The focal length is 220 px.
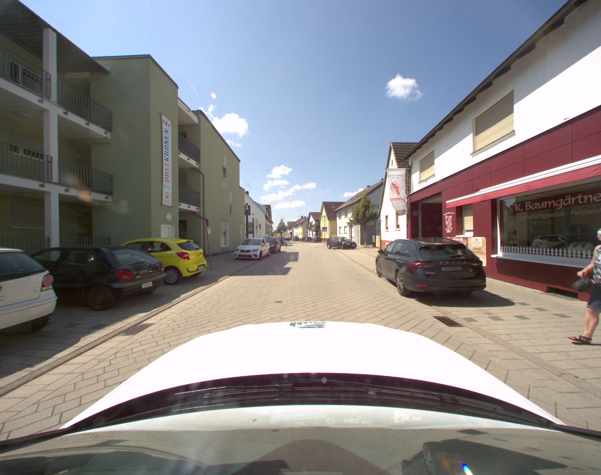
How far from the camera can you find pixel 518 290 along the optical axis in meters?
5.85

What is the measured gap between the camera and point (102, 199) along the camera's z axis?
1059 cm

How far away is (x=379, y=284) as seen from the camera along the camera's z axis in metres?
7.22

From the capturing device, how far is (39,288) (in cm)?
347

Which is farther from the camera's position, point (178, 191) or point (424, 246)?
point (178, 191)

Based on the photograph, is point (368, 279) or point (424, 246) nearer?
point (424, 246)

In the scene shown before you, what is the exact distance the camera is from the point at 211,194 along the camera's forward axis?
17.2 m

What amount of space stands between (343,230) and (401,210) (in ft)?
93.8

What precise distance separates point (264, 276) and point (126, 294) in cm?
444

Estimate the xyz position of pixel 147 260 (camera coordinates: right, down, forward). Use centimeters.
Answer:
(-391, 60, 561)

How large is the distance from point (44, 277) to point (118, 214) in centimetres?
921

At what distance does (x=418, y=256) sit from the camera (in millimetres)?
5268

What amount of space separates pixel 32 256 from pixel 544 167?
35.2 feet

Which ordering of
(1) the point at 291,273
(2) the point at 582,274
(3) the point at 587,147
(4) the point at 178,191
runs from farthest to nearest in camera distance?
(4) the point at 178,191 > (1) the point at 291,273 > (3) the point at 587,147 > (2) the point at 582,274

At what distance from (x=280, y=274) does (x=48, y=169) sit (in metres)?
9.68

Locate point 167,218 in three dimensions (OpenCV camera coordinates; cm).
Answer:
(-735, -93, 1200)

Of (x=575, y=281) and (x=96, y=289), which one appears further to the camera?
(x=96, y=289)

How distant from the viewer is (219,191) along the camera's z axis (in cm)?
1862

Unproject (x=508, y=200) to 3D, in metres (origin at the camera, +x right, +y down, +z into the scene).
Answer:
(6.69, -1.15, 7.37)

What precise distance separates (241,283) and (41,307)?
4493 mm

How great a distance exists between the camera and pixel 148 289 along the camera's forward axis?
5.51m

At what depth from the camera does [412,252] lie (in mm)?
5547

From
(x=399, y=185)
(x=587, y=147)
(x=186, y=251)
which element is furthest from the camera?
(x=399, y=185)
